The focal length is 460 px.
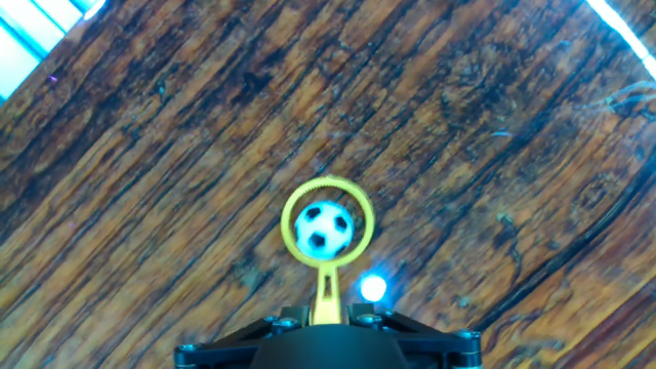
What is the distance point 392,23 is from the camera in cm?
29.1

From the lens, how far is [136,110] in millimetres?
286

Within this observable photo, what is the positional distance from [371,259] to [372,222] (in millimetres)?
25

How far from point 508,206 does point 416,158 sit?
70 mm

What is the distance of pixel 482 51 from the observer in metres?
0.296

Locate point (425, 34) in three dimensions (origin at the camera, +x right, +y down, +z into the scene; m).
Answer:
(0.059, -0.099, 0.293)

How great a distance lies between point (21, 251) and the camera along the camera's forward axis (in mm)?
291

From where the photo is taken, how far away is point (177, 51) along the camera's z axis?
0.284 meters

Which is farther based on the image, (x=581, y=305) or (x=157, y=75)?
(x=581, y=305)

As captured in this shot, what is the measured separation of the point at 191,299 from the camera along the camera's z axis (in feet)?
0.985

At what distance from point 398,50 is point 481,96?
61mm

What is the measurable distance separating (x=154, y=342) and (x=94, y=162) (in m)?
0.121

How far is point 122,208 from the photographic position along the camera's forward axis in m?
0.292

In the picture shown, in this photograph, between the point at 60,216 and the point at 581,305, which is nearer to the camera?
the point at 60,216

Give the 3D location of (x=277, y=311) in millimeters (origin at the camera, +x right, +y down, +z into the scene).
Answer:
(-36, 79, 304)

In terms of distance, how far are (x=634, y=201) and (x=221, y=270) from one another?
0.279m

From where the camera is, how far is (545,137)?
0.304 m

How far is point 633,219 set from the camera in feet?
1.028

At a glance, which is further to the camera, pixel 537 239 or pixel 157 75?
pixel 537 239

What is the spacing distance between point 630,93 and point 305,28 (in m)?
0.217

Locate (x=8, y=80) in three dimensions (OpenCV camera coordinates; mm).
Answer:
(-196, -67, 280)
